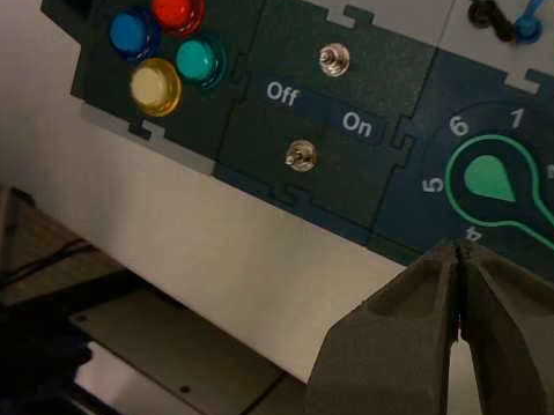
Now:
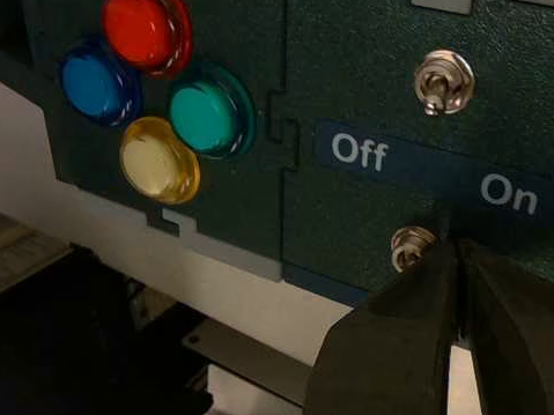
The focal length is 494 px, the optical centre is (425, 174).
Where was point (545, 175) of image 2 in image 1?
[376, 114]
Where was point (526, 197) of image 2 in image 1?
[365, 126]
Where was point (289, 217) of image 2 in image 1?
[229, 131]
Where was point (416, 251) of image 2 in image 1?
[303, 155]
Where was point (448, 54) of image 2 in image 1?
[339, 46]
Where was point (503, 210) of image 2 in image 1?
[353, 133]
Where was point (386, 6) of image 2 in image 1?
[313, 18]
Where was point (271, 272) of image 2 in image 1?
[206, 168]
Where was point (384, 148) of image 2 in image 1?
[296, 92]
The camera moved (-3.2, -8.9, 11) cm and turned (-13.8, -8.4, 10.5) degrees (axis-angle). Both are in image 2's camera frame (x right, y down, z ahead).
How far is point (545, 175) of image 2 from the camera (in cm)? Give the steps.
Match in image 1: (376, 114)
Lens distortion: small
Corrected for the turn = (376, 114) rotated by (13.8, 8.4, -10.5) degrees = (426, -8)
Parallax in y = -8 - 175 = -183 px
Pixels from centre = -8 - 174 = -182 px
Depth = (focal length * move down - pixels from centre * move ahead) / parallax = (494 * (-8.9) - (-182) * 11) / (-183) = (-4396.6 - (-2002)) / (-183) = -2394.6 / (-183) = 13.1 cm
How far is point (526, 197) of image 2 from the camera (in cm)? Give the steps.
Match in image 1: (365, 126)
Lens distortion: small
Corrected for the turn = (365, 126) rotated by (13.8, 8.4, -10.5) degrees = (417, 8)
Parallax in y = 8 - 197 = -189 px
Pixels from centre = 8 - 174 = -166 px
Depth = (focal length * move down - pixels from centre * move ahead) / parallax = (494 * (-8.9) - (-166) * 11) / (-189) = (-4396.6 - (-1826)) / (-189) = -2570.6 / (-189) = 13.6 cm
